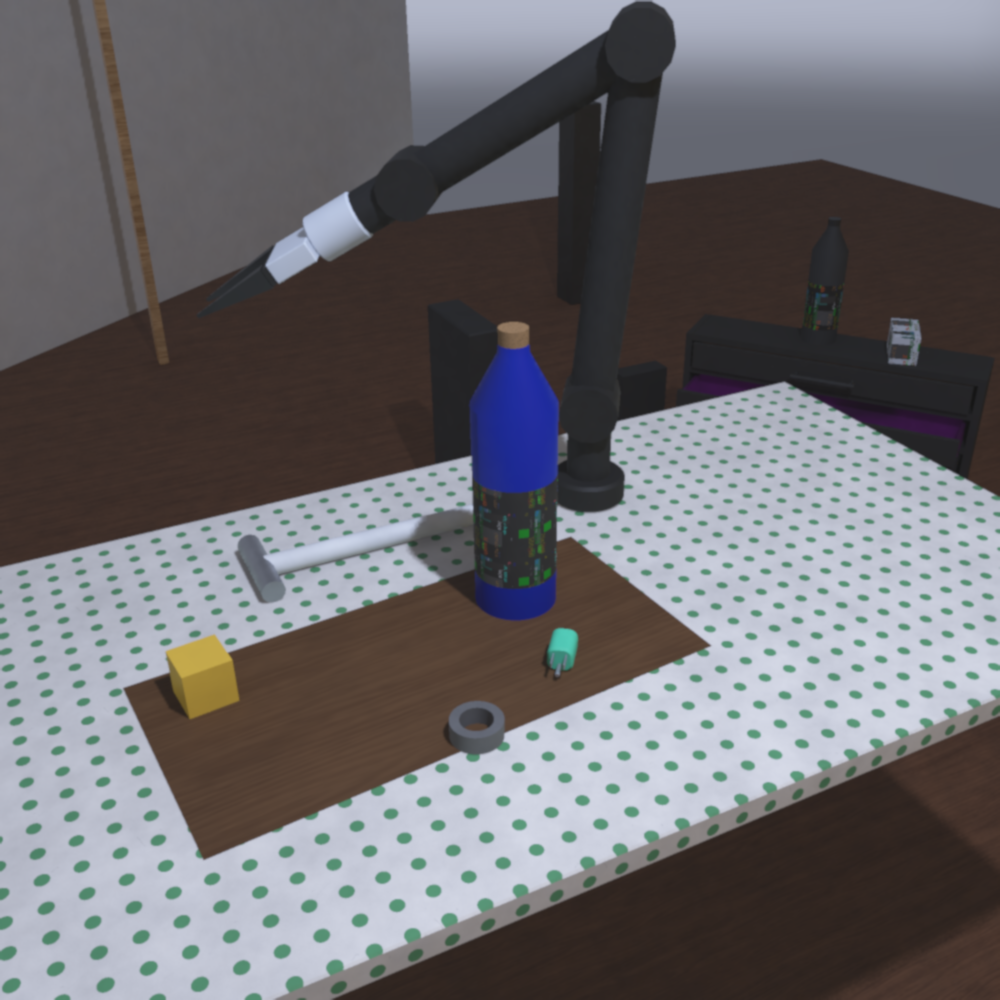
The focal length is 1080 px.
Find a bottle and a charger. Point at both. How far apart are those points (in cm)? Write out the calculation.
Bottle: at (514, 482), depth ≈ 106.5 cm
Charger: at (562, 650), depth ≈ 105.8 cm
Offset across the image ≈ 17.1 cm
Depth offset = 106.5 - 105.8 = 0.7 cm
Straight-line distance = √(offset across the image² + depth offset²) = √(17.1² + 0.7²) = 17.1 cm
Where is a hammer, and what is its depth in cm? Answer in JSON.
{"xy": [341, 547], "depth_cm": 124.4}
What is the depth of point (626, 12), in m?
1.066
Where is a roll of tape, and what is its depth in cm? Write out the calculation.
Pixel: (476, 738)
Edge pixels: (449, 727), (504, 727)
Span in pixels = 504 - 449 = 55 px
Actual span ≈ 5.0 cm
Depth = focal length · actual span / span in pixels = 1080 · 5.0 / 55 = 98.2 cm
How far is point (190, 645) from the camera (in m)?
1.036
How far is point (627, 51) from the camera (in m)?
1.083
